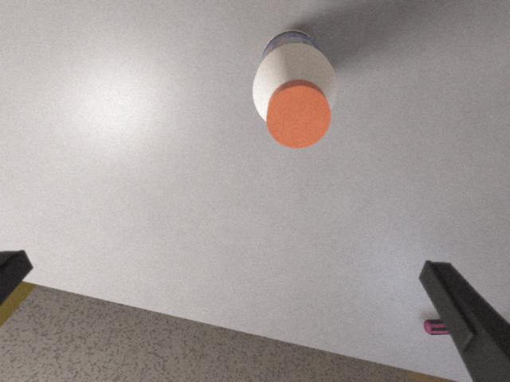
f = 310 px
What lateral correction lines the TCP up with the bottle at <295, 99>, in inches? right: 1.0 inches
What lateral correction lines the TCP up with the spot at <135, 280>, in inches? left: 6.9 inches
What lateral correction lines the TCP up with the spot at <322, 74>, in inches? right: 1.6 inches
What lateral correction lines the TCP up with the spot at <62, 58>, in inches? left: 7.1 inches
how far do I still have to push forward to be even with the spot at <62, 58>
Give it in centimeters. 24.7 centimeters
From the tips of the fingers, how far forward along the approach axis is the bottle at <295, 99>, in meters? 0.078 meters
